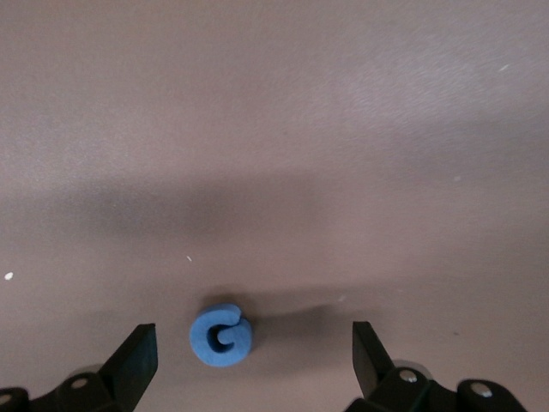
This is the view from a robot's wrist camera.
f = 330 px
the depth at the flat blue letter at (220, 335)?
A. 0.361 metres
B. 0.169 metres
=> B
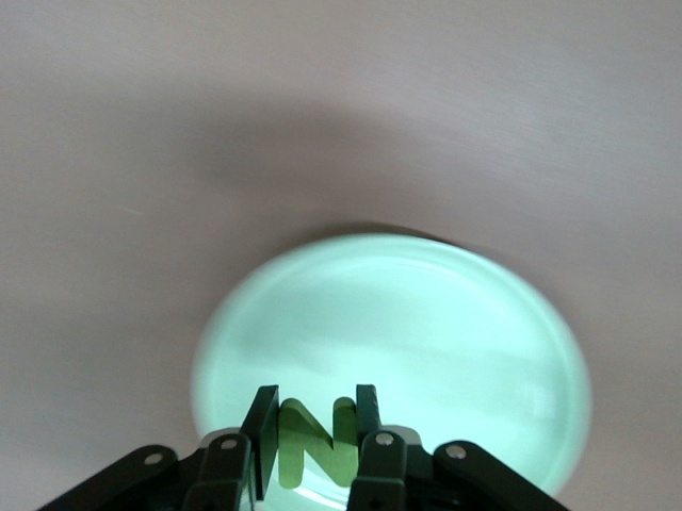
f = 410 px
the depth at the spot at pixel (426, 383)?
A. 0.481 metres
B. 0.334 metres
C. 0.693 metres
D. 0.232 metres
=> D
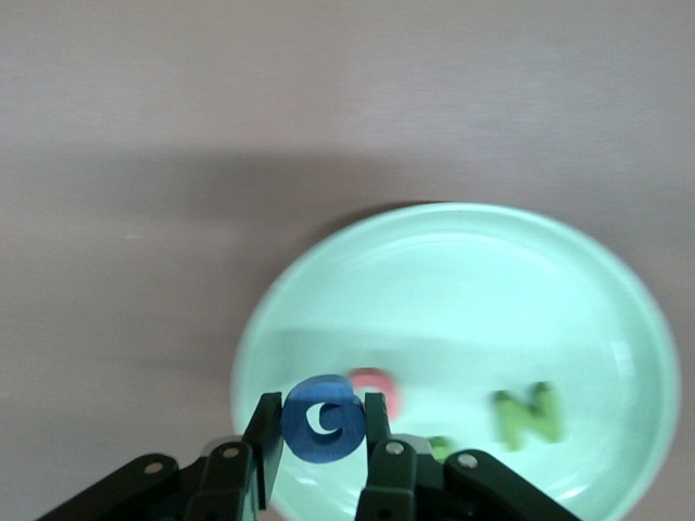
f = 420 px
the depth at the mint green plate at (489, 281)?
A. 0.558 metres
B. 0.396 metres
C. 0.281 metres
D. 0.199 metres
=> D
